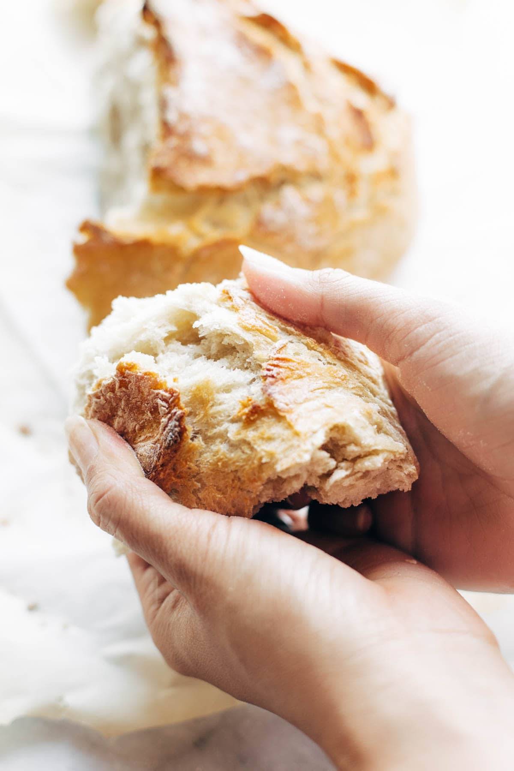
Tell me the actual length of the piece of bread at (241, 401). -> 10.8 centimeters.
